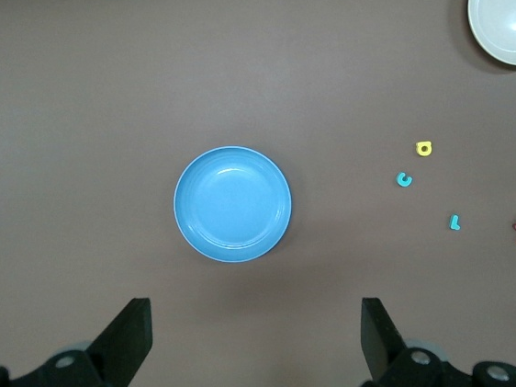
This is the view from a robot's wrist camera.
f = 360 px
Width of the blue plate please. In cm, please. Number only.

19.5

